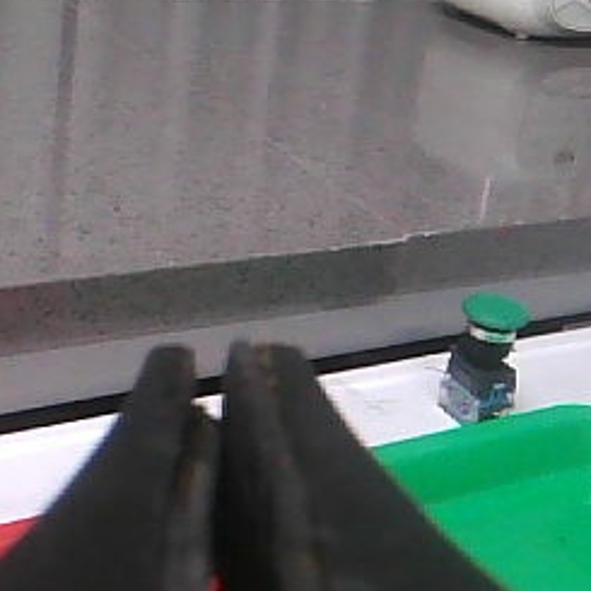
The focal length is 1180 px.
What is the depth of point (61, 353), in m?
0.670
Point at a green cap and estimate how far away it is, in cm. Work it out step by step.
Pixel: (495, 312)
Endpoints: (464, 312), (527, 312)
Apparent size = 527 - 464 = 63 px
Physical size: about 4.0 cm
Depth = focal length * physical size / apparent size = 1180 * 4.0 / 63 = 74.9 cm
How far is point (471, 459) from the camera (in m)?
0.658
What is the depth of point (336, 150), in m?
0.898
